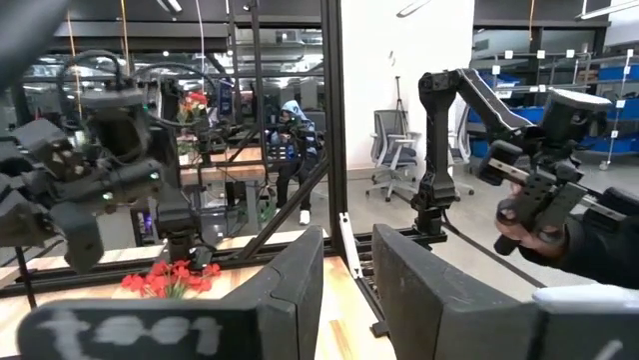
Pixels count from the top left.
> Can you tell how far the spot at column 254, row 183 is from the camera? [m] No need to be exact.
2.11 m.
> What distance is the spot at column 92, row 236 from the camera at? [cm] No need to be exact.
Around 31 cm.
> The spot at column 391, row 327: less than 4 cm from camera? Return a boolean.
False
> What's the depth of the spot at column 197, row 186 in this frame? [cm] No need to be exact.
It's roughly 187 cm from the lens.
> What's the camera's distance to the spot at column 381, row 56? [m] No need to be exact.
4.51 m.
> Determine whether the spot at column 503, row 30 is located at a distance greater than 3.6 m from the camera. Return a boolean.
True
